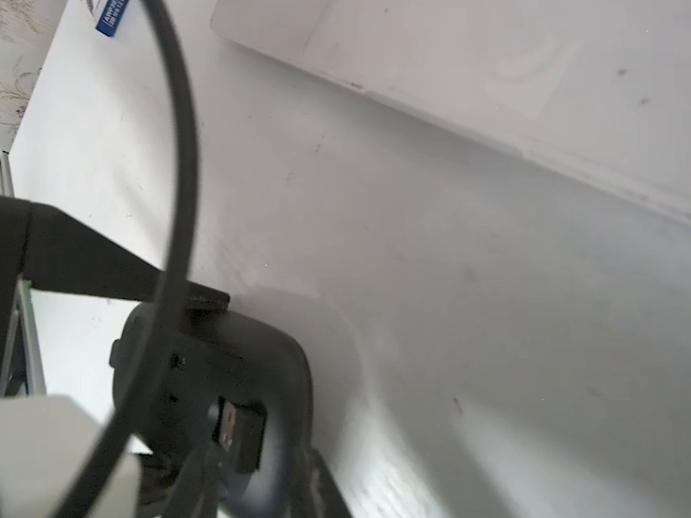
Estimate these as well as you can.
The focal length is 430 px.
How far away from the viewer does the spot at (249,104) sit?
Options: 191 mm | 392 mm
191 mm
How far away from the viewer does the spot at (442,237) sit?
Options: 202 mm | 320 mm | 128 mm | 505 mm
128 mm
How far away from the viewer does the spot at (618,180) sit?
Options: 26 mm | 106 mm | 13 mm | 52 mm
106 mm
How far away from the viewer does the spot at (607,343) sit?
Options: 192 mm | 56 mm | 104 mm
104 mm
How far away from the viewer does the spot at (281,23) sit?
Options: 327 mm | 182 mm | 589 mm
182 mm
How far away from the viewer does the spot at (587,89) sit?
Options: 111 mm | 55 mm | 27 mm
111 mm
